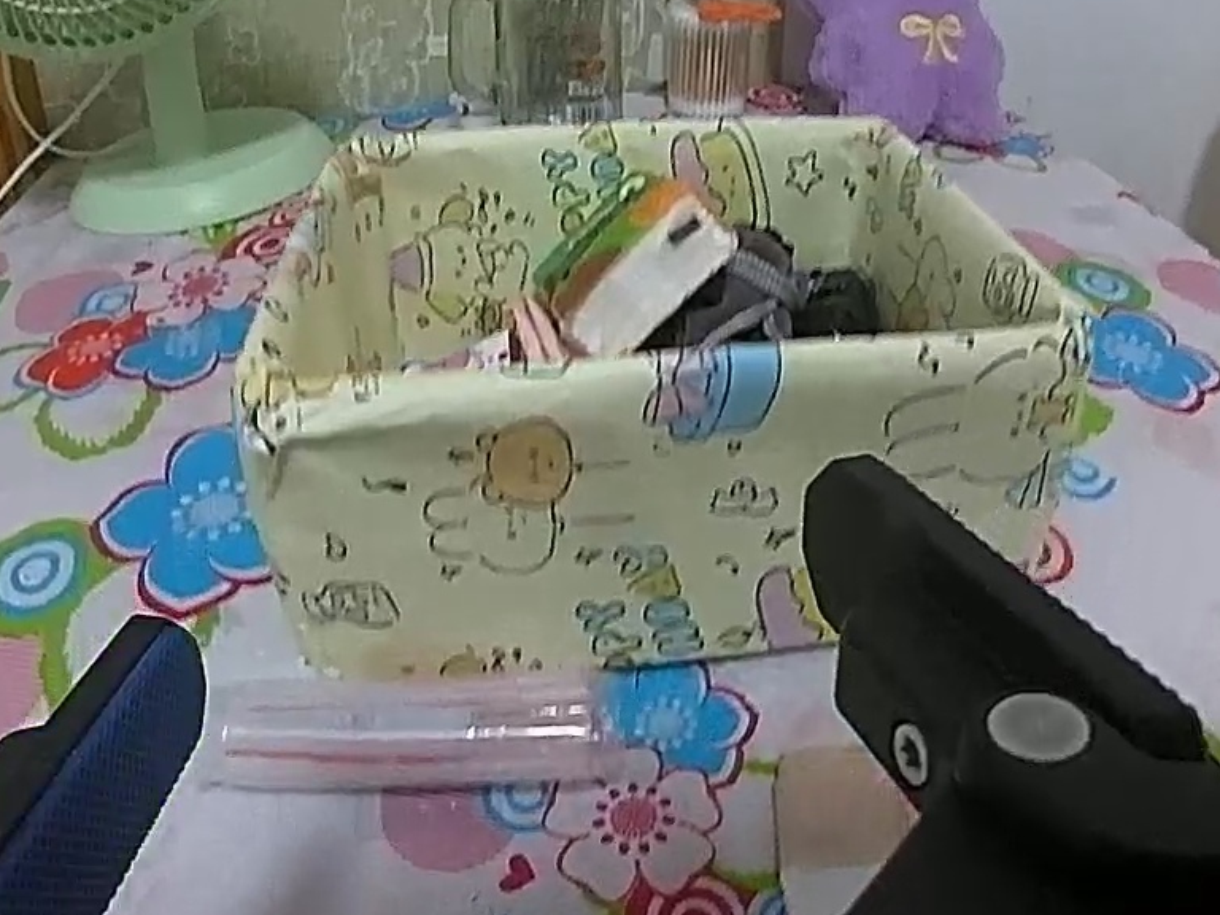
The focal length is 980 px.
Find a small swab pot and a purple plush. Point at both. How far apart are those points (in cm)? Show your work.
Small swab pot: pixel (720, 48), depth ≈ 61.1 cm
Purple plush: pixel (895, 0), depth ≈ 57.3 cm
Difference across the image ≈ 11.2 cm
Depth difference = 61.1 − 57.3 = 3.8 cm
Distance = √(difference across the image² + depth difference²) = √(11.2² + 3.8²) = 11.8 cm
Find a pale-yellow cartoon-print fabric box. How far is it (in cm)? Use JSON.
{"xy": [672, 509], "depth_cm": 21.6}
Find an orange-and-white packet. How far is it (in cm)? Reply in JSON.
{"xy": [640, 270], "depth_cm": 26.7}
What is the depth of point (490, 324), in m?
0.35
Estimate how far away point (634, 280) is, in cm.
26.7
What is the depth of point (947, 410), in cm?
21.0
